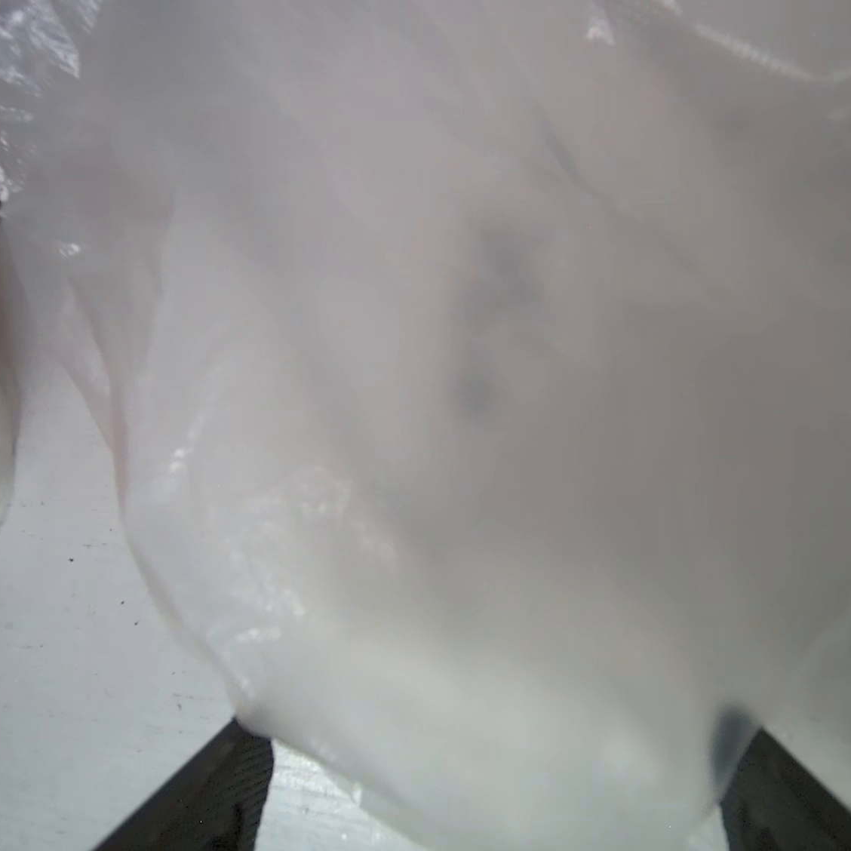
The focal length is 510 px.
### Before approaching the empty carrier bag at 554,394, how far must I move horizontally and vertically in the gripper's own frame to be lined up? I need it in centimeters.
1.4 cm right / 4.3 cm up

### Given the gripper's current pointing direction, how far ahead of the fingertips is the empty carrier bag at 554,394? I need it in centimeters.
Approximately 5.5 cm

